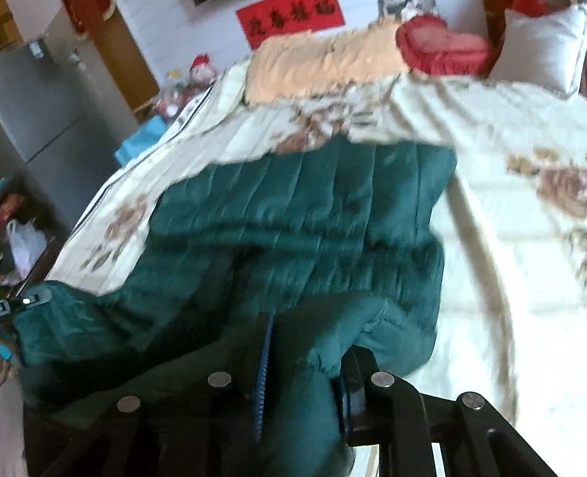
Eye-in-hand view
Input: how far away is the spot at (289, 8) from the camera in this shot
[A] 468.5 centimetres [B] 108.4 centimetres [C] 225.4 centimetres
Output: [B] 108.4 centimetres
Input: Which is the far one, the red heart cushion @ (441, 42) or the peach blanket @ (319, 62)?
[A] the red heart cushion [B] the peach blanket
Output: [B] the peach blanket
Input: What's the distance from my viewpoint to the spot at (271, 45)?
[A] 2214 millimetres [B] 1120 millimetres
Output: [B] 1120 millimetres
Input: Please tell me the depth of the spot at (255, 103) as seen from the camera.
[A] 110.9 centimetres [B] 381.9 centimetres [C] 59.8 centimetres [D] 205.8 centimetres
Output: [A] 110.9 centimetres
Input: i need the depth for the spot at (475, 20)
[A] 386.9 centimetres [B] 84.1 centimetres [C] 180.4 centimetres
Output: [B] 84.1 centimetres
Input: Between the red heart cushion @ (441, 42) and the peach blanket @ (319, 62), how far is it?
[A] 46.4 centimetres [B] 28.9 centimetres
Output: [A] 46.4 centimetres
